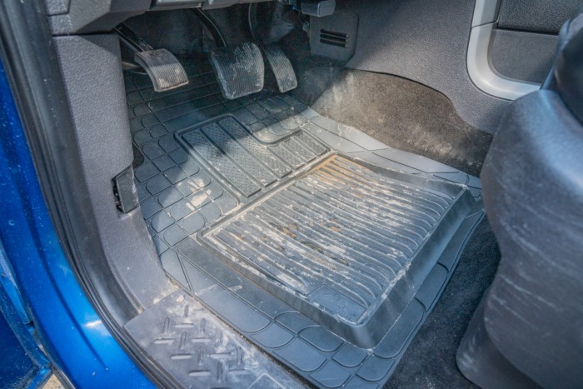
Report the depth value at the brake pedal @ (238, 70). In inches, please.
The brake pedal @ (238, 70) appears at a camera distance of 39.6 inches.

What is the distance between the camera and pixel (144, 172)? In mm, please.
The distance between the lens and pixel (144, 172) is 885 millimeters.

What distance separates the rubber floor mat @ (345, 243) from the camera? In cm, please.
The rubber floor mat @ (345, 243) appears at a camera distance of 83.0 centimeters.

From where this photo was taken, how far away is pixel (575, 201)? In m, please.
Pixel (575, 201) sits 0.458 meters from the camera.

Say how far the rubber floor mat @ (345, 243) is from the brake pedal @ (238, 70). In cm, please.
The vector from the rubber floor mat @ (345, 243) to the brake pedal @ (238, 70) has a length of 39.4 centimeters.

